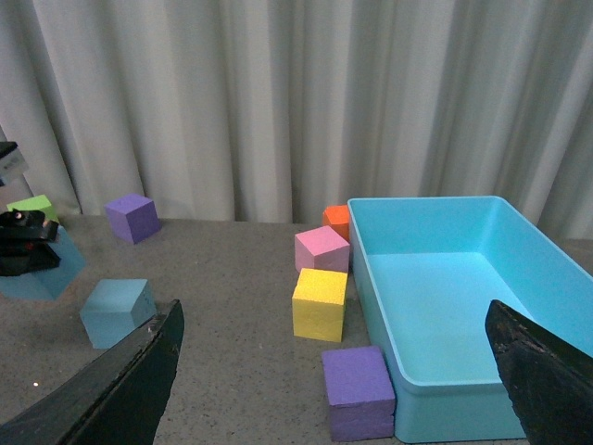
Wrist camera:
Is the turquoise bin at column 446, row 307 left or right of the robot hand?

Right

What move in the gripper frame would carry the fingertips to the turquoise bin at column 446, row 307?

0.192 m to the right, 0.273 m down, 0.300 m forward

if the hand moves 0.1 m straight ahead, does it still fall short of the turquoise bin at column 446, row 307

Yes

